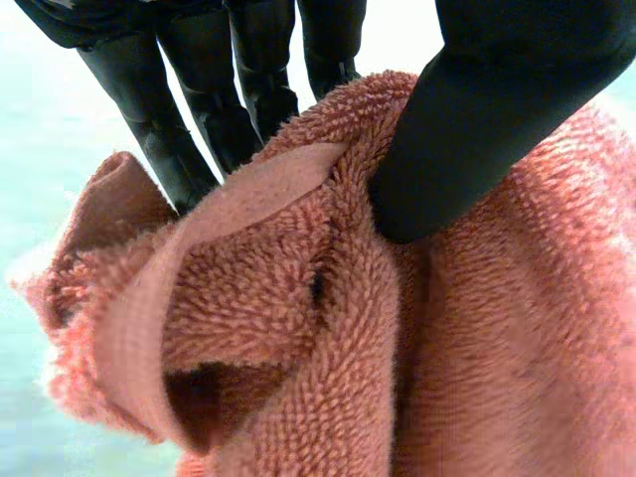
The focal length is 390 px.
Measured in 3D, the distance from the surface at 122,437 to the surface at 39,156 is 0.430 meters.
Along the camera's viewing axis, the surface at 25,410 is 0.517 meters out.
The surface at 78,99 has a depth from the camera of 0.612 meters.
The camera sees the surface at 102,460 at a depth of 0.521 meters.
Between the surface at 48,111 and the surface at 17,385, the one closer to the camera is the surface at 17,385.
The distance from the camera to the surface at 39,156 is 0.585 meters.
